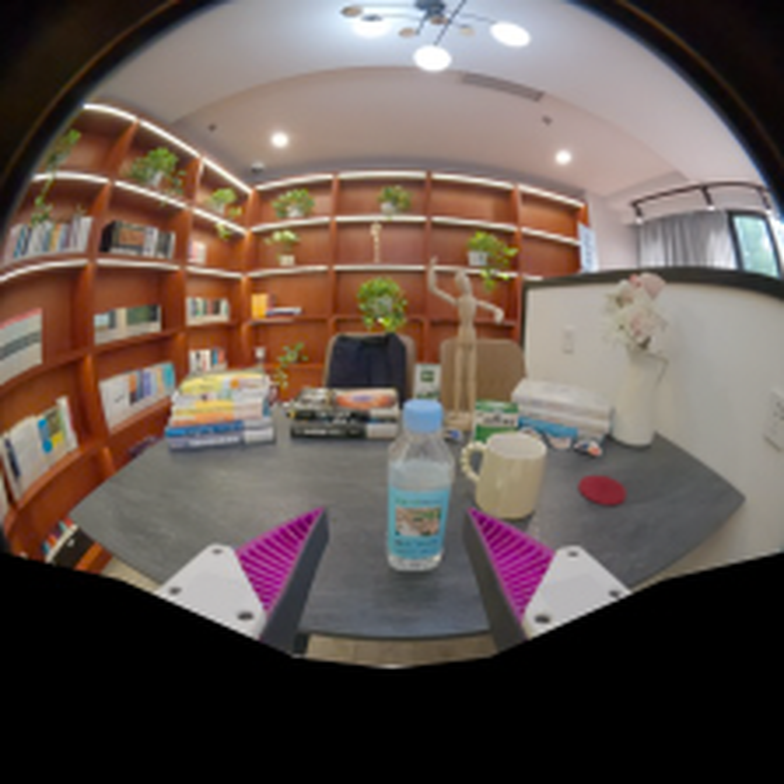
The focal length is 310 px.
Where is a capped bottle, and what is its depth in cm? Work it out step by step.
Location: (418, 488)
Opposite edges: (391, 483), (451, 486)
Apparent size = √((451 - 391)² + (486 - 483)²) = 60 px
True size ≈ 4.6 cm
Distance from the camera = focal length · true size / apparent size = 310 · 4.6 / 60 = 23.8 cm
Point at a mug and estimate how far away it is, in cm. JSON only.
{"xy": [512, 474], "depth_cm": 32.4}
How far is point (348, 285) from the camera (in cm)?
251.8
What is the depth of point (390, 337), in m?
1.18
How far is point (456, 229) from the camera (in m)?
2.35
